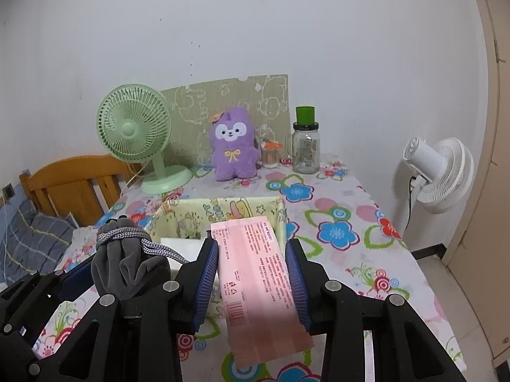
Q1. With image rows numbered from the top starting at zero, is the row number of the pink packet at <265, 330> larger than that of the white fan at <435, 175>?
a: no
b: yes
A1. b

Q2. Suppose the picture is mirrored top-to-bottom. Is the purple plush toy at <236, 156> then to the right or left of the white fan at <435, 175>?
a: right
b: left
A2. b

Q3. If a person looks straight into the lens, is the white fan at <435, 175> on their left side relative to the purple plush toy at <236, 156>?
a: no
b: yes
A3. b

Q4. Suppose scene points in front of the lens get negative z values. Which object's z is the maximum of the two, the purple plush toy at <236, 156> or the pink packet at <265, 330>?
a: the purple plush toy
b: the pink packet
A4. b

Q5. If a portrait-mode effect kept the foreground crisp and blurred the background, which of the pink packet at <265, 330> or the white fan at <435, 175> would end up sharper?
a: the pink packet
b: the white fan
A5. a

